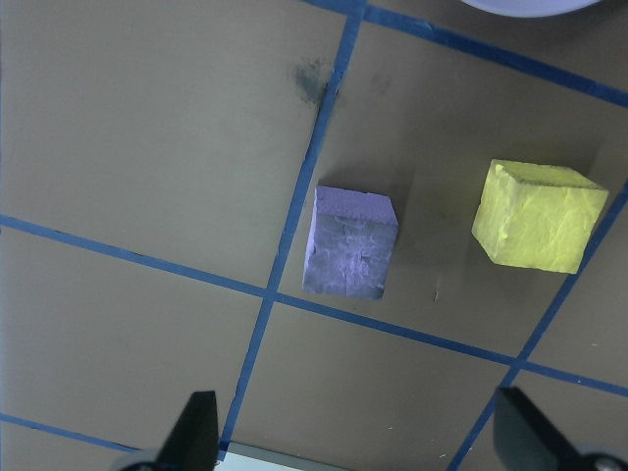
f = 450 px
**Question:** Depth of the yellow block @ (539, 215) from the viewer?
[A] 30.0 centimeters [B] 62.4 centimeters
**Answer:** [A] 30.0 centimeters

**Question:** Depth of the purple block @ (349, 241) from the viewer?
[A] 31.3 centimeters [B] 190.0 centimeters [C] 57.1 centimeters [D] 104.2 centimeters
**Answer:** [A] 31.3 centimeters

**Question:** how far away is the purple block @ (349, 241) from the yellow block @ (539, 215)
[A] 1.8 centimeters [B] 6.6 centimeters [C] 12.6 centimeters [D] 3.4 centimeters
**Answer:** [C] 12.6 centimeters

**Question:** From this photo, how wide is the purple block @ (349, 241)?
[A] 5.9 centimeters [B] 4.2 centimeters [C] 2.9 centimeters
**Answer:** [A] 5.9 centimeters

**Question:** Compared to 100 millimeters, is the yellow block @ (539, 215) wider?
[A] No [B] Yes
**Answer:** [A] No

